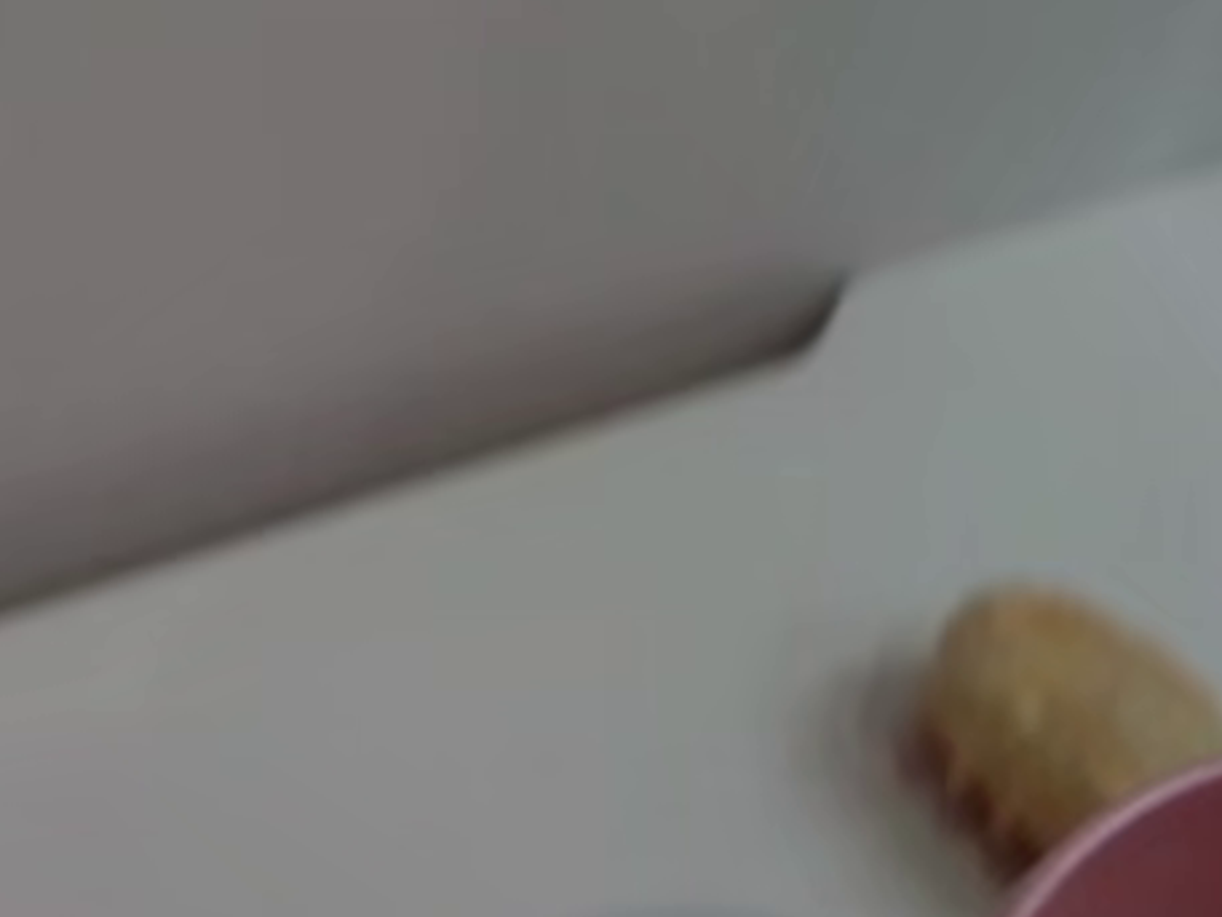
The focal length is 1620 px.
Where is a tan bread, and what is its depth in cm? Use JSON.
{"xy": [1044, 712], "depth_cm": 35.0}
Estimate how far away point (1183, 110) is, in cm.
53.8
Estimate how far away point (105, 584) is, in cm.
40.5
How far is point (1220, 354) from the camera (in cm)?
52.1
